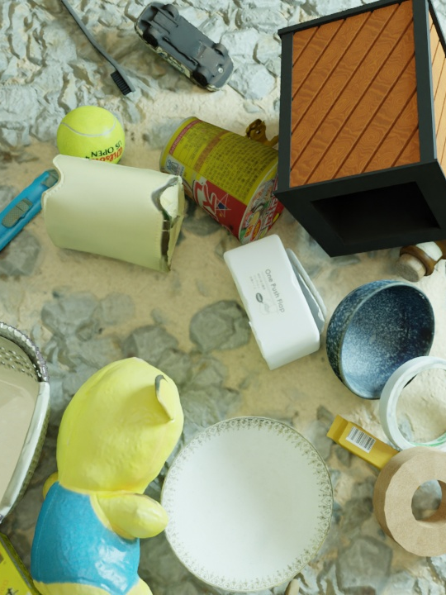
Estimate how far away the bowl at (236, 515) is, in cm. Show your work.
Edge pixels: (246, 416), (246, 593)
Actual size: about 15.5 cm
Size in pixels = 593 - 416 = 177 px
Focal length: about 760 px
Depth = focal length * actual size / size in pixels = 760 * 15.5 / 177 = 66.6 cm
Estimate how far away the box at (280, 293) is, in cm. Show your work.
Edge pixels: (258, 239), (303, 357)
Actual size: about 11.7 cm
Size in pixels = sqrt((303 - 258)^2 + (357 - 239)^2) = 126 px
Depth = focal length * actual size / size in pixels = 760 * 11.7 / 126 = 70.6 cm
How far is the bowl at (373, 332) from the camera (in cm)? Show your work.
Edge pixels: (377, 280), (377, 399)
Actual size: about 11.2 cm
Size in pixels = 399 - 280 = 119 px
Depth = focal length * actual size / size in pixels = 760 * 11.2 / 119 = 71.5 cm
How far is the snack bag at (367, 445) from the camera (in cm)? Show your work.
Edge pixels: (331, 425), (389, 461)
Actual size: about 6.4 cm
Size in pixels = sqrt((389 - 331)^2 + (461 - 425)^2) = 68 px
Depth = focal length * actual size / size in pixels = 760 * 6.4 / 68 = 71.5 cm
